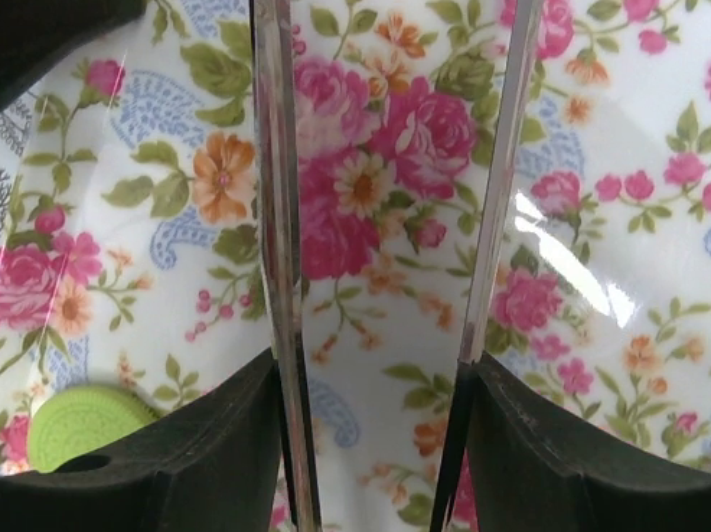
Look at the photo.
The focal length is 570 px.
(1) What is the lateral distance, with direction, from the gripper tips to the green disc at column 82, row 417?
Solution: Left: 0.089 metres.
